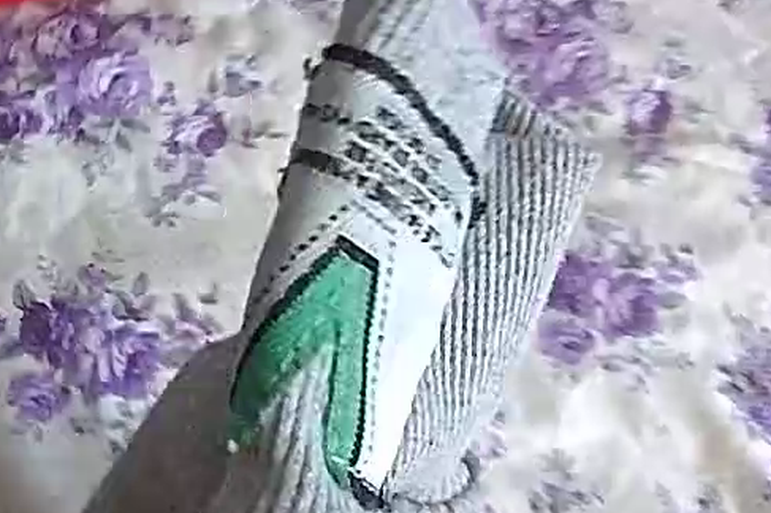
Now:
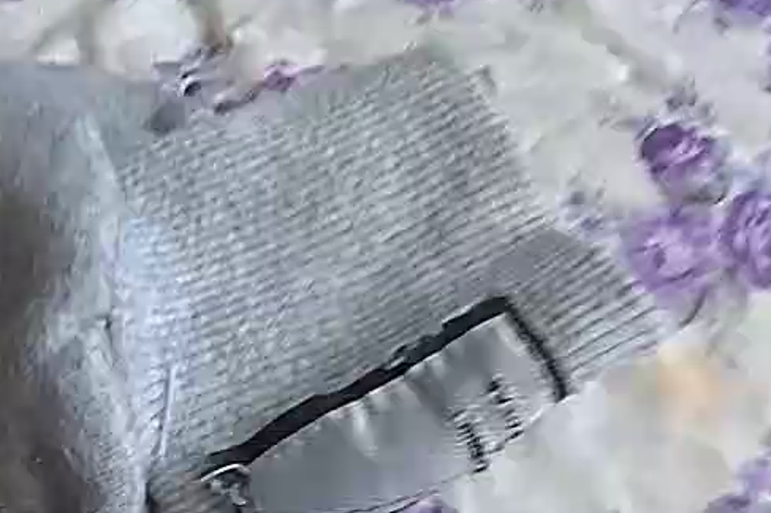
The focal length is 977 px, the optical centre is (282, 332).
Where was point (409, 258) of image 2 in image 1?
out of view
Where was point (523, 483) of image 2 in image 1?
out of view
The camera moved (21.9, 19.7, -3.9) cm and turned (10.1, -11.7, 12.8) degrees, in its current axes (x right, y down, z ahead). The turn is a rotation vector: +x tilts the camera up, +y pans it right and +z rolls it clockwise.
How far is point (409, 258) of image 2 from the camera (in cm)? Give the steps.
Match in image 1: out of view, so can't triangulate
Depth by eye ~ 14.7 cm
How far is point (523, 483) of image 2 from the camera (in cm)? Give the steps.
Match in image 1: out of view, so can't triangulate
Depth by eye ~ 15.5 cm
